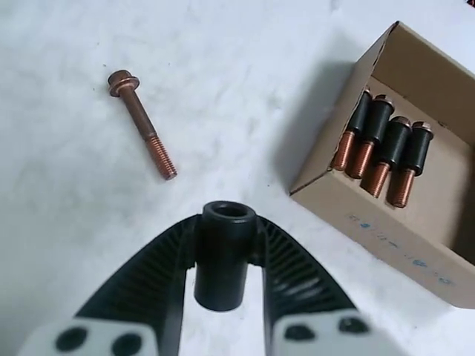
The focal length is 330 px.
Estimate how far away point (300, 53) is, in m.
0.28
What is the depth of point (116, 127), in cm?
21.6
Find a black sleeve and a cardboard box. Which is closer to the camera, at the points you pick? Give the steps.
Black sleeve: pixel (224, 274), depth: about 12.3 cm
Cardboard box: pixel (386, 230), depth: about 20.5 cm
Depths: 12.3 < 20.5
Closer to the camera: black sleeve
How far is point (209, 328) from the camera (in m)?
0.19
